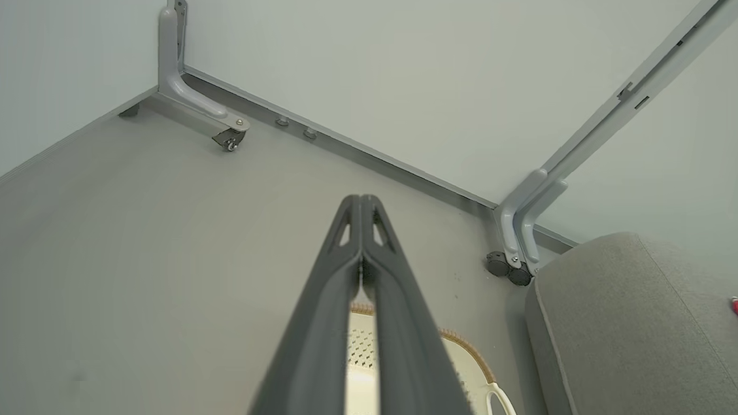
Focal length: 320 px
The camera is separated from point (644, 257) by 55.5 cm.
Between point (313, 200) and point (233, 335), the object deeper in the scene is point (313, 200).
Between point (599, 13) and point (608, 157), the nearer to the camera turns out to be point (599, 13).
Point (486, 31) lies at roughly 64.4 cm from the camera.
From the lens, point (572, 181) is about 86.1 cm away.
